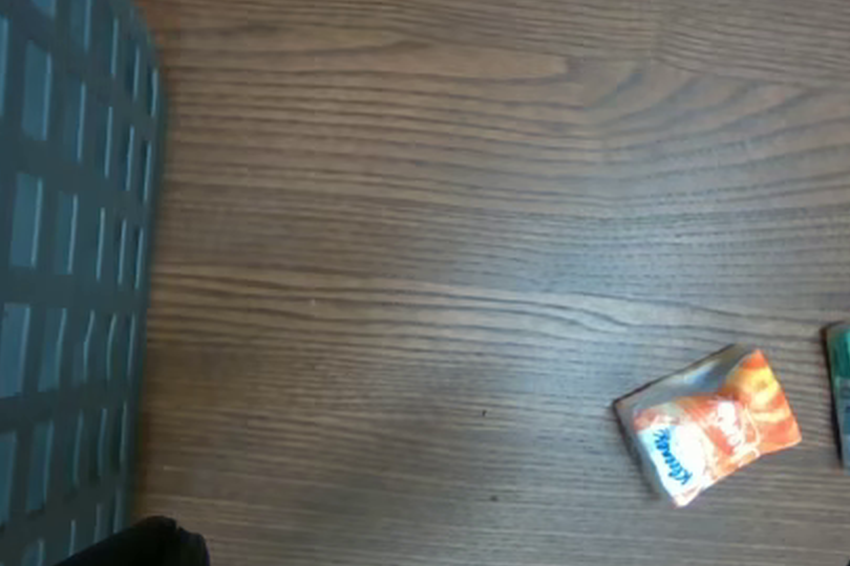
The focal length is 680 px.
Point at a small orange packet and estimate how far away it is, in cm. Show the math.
Pixel: (710, 418)
Endpoints: (638, 459), (781, 387)
Size in the image = √((781 - 638)² + (459 - 387)²) = 160 px
Real size ≈ 7.6 cm
Distance = focal length · real size / size in the image = 680 · 7.6 / 160 = 32.3 cm
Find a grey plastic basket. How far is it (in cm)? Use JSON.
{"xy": [5, 107], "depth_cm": 17.4}
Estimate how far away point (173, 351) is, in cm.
32.6
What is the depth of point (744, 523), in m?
0.351
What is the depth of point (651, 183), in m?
0.352
